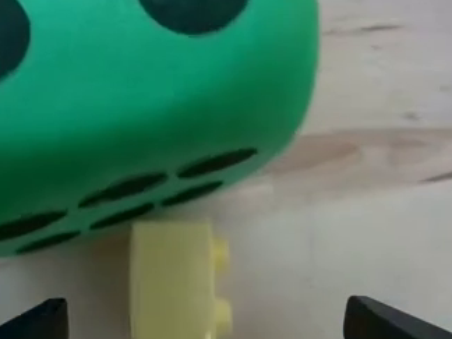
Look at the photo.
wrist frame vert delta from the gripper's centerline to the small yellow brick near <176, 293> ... Up by 6 millimetres
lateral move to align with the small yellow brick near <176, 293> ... Left by 9 millimetres
